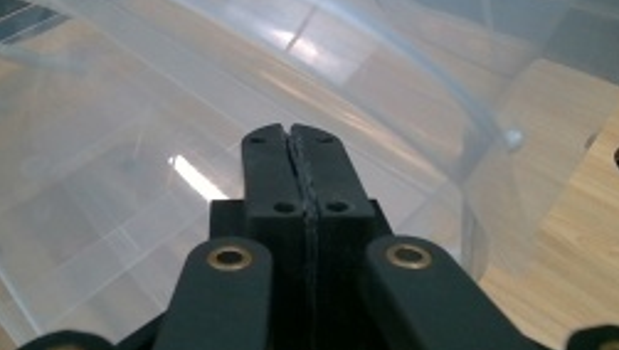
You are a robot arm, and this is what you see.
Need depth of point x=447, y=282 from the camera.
Point x=447, y=282 lies at roughly 6.7 centimeters from the camera.
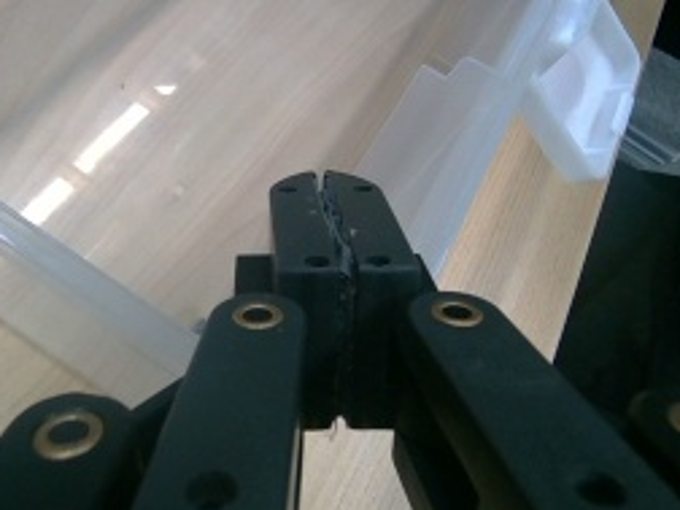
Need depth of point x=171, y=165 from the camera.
Point x=171, y=165 lies at roughly 21.9 centimeters from the camera.
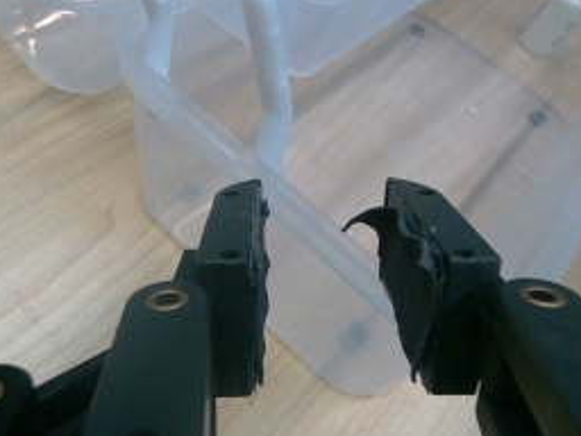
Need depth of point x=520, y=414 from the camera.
Point x=520, y=414 lies at roughly 7.4 centimeters from the camera.
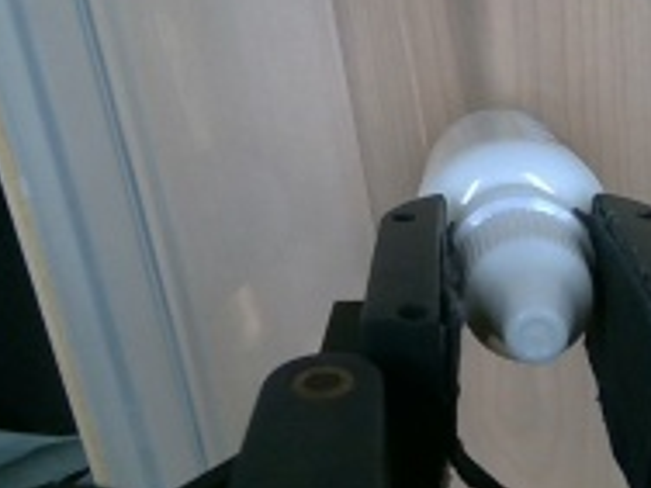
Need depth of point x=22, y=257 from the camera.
Point x=22, y=257 lies at roughly 28.3 centimeters from the camera.
